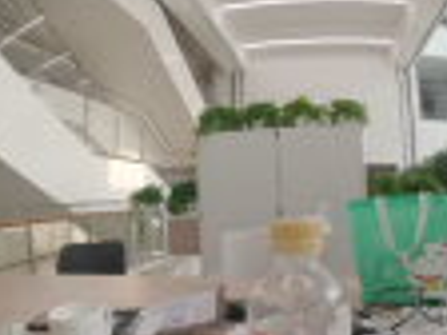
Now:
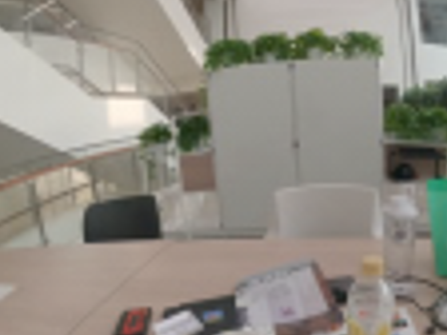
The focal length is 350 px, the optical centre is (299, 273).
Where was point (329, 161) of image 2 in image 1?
hidden
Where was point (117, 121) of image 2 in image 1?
[117, 183]
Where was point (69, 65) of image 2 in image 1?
[77, 121]
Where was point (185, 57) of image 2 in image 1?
[190, 130]
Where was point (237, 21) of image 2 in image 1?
[244, 96]
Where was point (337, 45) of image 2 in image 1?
[323, 113]
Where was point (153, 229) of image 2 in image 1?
[118, 269]
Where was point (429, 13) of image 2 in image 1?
[430, 90]
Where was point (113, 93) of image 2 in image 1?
[117, 155]
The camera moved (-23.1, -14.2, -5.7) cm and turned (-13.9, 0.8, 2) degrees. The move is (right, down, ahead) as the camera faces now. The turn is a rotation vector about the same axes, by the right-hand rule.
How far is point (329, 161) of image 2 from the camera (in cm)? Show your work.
Same point in image 1: hidden, so can't triangulate
Depth by eye ≈ 307.2 cm
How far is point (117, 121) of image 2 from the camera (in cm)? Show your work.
Same point in image 1: (117, 183)
Lens distortion: too large to triangulate
Depth by eye ≈ 448.3 cm
